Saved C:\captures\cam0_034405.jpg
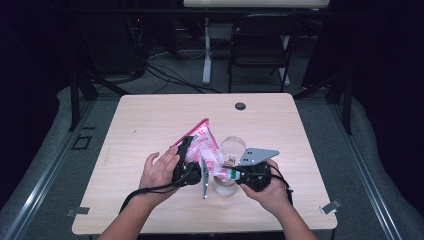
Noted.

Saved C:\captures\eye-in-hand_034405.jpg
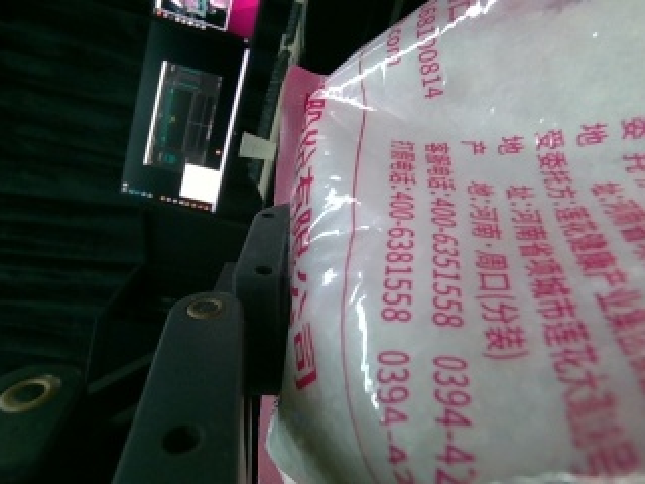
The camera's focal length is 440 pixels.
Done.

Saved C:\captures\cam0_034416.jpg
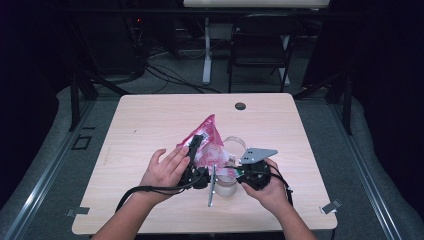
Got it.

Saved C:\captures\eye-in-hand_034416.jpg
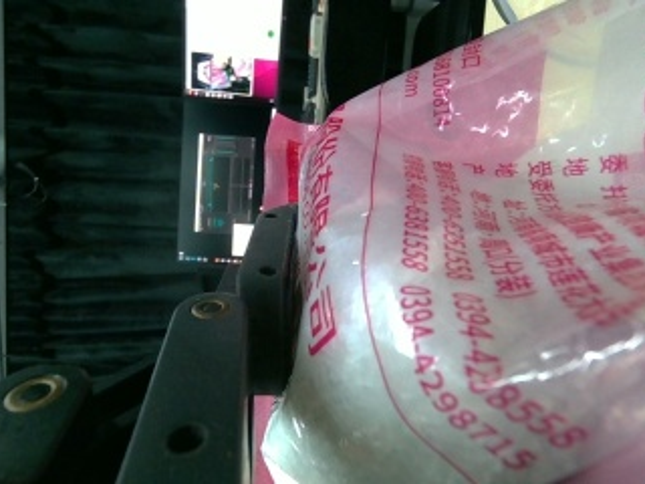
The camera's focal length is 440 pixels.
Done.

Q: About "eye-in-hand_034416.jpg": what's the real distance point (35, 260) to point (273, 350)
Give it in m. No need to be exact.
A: approx. 2.8 metres
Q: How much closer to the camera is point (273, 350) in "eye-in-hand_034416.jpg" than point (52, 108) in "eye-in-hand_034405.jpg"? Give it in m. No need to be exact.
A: 2.1 metres
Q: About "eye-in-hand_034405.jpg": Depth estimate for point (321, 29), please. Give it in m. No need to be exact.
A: approx. 1.3 metres
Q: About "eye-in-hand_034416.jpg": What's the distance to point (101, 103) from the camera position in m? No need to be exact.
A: approx. 2.3 metres
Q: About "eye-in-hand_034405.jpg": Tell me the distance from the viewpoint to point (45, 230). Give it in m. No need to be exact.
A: approx. 2.3 metres
